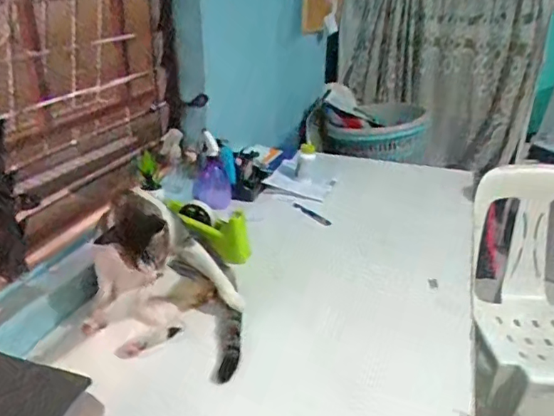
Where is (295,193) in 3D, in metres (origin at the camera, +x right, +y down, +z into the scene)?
(0.051, -0.039, 1.397)

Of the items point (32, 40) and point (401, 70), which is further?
point (401, 70)

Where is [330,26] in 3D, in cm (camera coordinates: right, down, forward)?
(18.2, -61.6, 176.1)

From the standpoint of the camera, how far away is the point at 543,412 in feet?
4.353

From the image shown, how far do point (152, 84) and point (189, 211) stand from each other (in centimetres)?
43.8

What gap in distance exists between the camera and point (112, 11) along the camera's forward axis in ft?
4.254

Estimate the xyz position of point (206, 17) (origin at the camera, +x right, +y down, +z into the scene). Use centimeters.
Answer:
(-29.0, -78.7, 215.1)

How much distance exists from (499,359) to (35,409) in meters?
1.039

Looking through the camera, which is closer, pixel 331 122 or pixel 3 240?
pixel 3 240

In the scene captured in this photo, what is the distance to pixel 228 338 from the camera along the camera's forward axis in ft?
2.819

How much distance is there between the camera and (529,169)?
1439 millimetres

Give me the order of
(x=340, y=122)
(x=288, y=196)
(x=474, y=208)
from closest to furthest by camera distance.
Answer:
1. (x=288, y=196)
2. (x=474, y=208)
3. (x=340, y=122)

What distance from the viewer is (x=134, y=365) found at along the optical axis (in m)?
0.879

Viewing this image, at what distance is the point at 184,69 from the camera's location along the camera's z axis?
1.255 meters

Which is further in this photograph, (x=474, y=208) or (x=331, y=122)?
(x=331, y=122)

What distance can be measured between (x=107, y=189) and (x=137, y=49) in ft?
1.237

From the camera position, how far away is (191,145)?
130.5 centimetres

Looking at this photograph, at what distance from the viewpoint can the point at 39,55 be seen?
43.50 inches

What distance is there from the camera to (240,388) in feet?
2.791

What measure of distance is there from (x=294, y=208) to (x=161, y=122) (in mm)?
412

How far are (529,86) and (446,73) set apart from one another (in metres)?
0.377

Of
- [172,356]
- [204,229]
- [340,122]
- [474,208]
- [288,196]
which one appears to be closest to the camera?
[172,356]

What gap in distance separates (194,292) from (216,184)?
439mm
